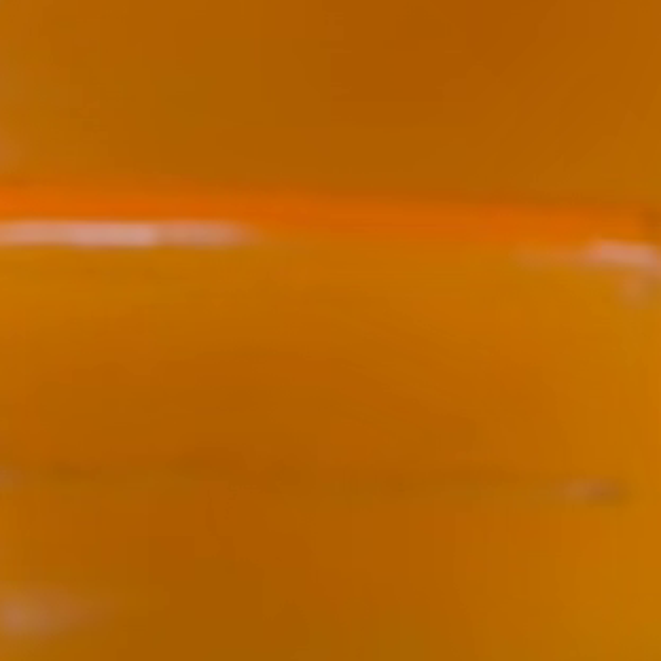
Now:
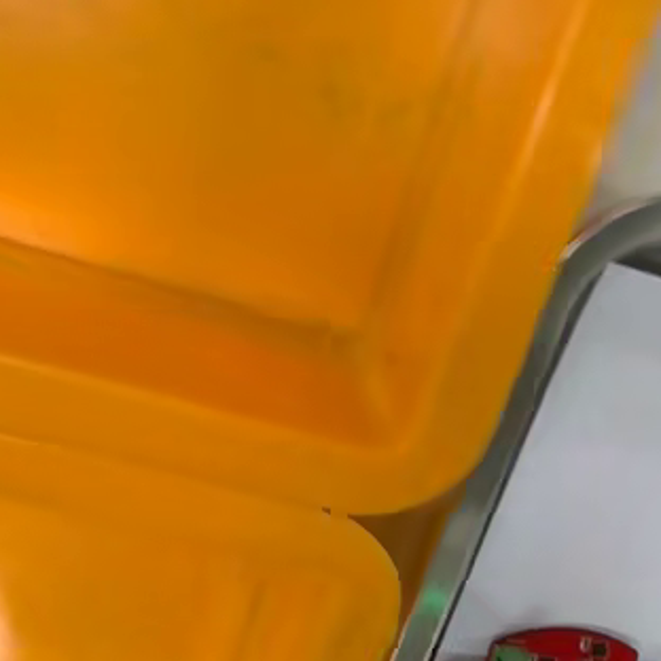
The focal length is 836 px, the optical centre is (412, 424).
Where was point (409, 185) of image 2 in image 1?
out of view
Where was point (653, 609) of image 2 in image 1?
out of view
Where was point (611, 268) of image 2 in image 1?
out of view
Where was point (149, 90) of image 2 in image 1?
out of view
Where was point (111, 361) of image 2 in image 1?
out of view
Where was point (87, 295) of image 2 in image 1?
out of view
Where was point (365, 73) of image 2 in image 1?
out of view
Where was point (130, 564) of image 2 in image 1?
out of view
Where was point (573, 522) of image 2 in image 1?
out of view
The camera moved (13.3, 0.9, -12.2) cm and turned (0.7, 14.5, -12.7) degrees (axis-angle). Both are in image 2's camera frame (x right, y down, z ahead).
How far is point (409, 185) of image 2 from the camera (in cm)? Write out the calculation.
Same point in image 1: out of view, so can't triangulate
Depth by eye ≈ 21.7 cm
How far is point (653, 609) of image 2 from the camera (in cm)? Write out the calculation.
Same point in image 1: out of view, so can't triangulate
Depth by eye ≈ 28.6 cm
